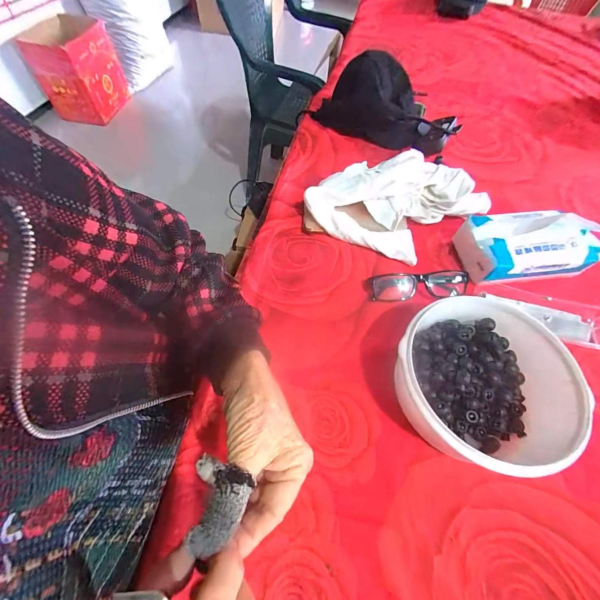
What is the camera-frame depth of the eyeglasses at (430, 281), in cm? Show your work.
Edge pixels: (369, 288), (468, 282)
Physical size across the view ≈ 13.5 cm
Apparent size = sqrt((468 - 369)^2 + (288 - 282)^2) = 99 px
Focal length ≈ 290 px
Distance from the camera = focal length * physical size / apparent size = 290 * 13.5 / 99 = 39.5 cm
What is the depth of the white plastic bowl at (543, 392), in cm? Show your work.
Edge pixels: (394, 388), (590, 388)
Physical size across the view ≈ 20.4 cm
Apparent size = 590 - 394 = 196 px
Distance from the camera = focal length * physical size / apparent size = 290 * 20.4 / 196 = 30.2 cm
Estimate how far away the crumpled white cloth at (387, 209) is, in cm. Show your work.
Edge pixels: (304, 228), (490, 200)
Physical size across the view ≈ 29.2 cm
Apparent size = sqrt((490 - 304)^2 + (228 - 200)^2) = 188 px
Distance from the camera = focal length * physical size / apparent size = 290 * 29.2 / 188 = 45.0 cm
